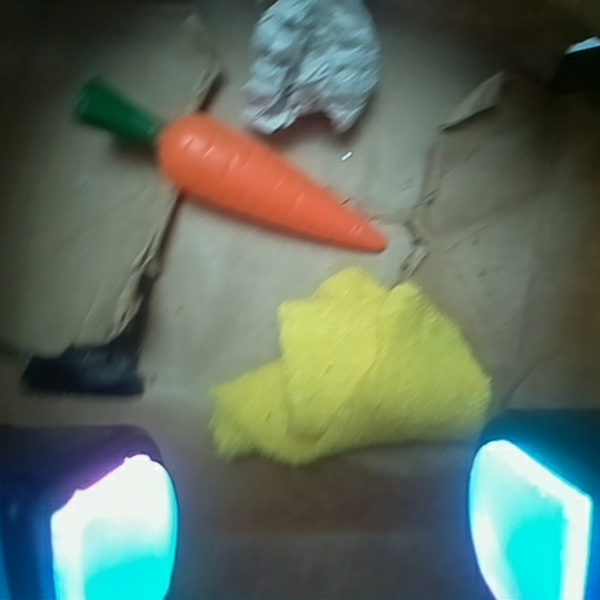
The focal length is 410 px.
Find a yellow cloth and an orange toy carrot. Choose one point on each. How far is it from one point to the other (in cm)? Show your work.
Yellow cloth: at (356, 373), depth: about 13.9 cm
Orange toy carrot: at (264, 181), depth: about 16.3 cm
Difference in the image plane: about 7.9 cm
Depth difference = 16.3 - 13.9 = 2.4 cm
Total distance = sqrt(difference in the image plane^2 + depth difference^2) = sqrt(7.9^2 + 2.4^2) = 8.3 cm
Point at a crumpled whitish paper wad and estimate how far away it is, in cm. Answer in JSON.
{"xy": [310, 64], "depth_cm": 14.8}
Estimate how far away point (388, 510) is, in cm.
17.3
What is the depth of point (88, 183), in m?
0.180
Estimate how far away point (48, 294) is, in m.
0.181
